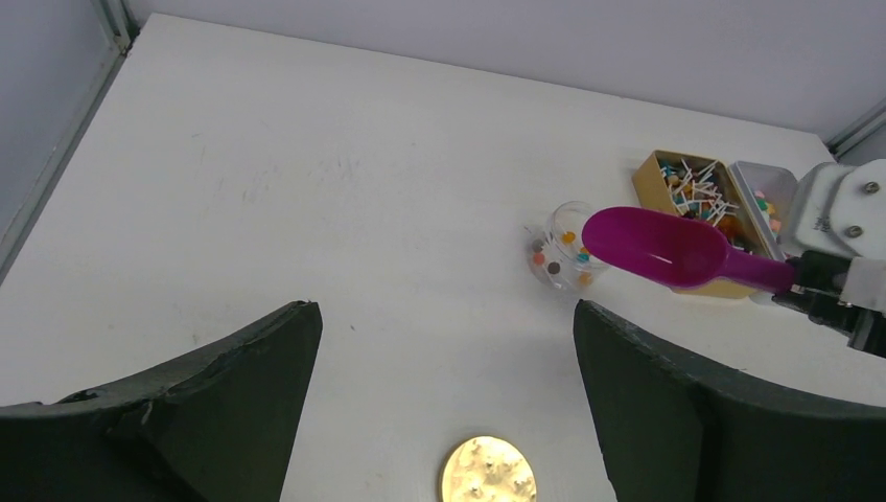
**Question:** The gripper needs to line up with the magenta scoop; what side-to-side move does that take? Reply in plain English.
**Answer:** Roughly 7.1 inches to the right for the magenta scoop.

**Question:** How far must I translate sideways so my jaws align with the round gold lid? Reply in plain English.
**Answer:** Approximately 1.3 inches to the right.

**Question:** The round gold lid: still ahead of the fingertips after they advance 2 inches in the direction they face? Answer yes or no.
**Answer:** no

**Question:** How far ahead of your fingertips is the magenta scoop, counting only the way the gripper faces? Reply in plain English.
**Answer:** 6.6 inches ahead.

